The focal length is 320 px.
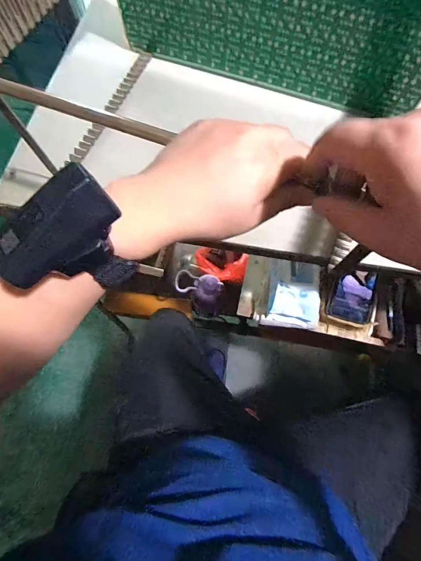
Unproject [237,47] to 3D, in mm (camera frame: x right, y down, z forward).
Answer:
(43, -371, 502)

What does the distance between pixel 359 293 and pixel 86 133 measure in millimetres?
559

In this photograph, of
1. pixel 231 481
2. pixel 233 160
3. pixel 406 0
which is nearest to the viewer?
pixel 233 160

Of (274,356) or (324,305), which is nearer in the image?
(324,305)

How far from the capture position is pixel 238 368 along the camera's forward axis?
43.42 inches

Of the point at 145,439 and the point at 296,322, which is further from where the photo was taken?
the point at 296,322

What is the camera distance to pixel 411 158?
147mm

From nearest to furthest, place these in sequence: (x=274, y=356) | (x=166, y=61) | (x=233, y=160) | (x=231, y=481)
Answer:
(x=233, y=160) < (x=231, y=481) < (x=166, y=61) < (x=274, y=356)

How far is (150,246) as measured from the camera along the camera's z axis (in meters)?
0.218

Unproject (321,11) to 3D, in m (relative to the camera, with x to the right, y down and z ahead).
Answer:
(0.148, -0.359, 0.421)

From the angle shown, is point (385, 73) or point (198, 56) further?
point (198, 56)

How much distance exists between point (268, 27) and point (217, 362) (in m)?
0.846

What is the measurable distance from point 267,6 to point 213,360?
863mm

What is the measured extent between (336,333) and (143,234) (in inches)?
20.94

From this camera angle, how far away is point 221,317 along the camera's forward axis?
0.899 meters

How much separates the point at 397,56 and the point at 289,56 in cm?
14.9

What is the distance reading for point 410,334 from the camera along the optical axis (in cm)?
60.6

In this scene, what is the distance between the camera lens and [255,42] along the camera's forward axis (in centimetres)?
48.6

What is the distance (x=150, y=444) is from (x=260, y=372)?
2.118 ft

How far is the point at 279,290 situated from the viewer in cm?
58.5

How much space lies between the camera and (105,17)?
62.3 centimetres

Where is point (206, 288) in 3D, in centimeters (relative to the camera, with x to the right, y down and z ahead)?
(-1.0, 1.8, 74.7)

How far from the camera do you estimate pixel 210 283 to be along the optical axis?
0.746 meters
